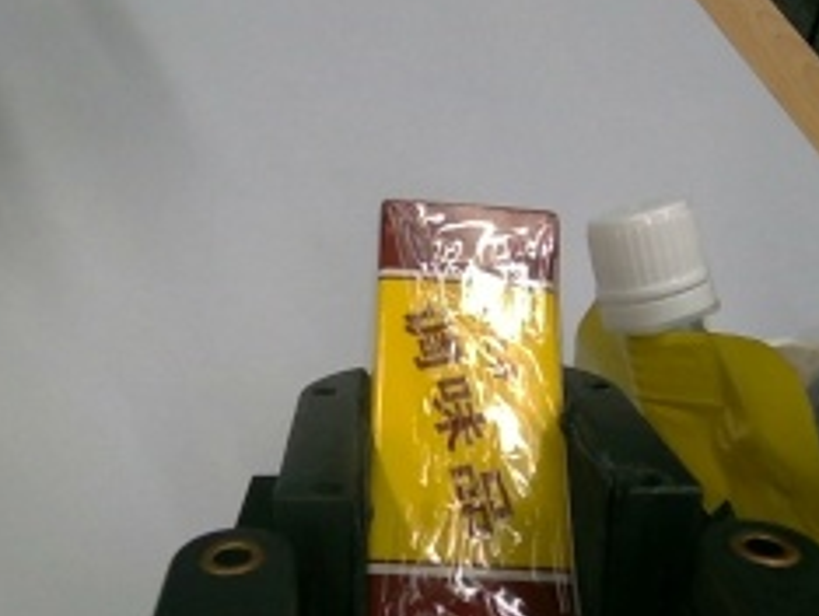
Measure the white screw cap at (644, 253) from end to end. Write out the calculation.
Actual span: about 2.1 cm
Edges: (634, 211), (663, 326)
Span in pixels = sqrt((663 - 634)^2 + (326 - 211)^2) = 119 px
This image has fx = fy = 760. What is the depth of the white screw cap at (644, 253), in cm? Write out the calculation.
Distance = focal length * actual span / span in pixels = 760 * 2.1 / 119 = 13.4 cm
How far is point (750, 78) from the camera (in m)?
0.438
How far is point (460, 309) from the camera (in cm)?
10.8
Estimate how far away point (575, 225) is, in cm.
38.1
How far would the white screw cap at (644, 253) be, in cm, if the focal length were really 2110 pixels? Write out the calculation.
Distance = focal length * actual span / span in pixels = 2110 * 2.1 / 119 = 37.2 cm
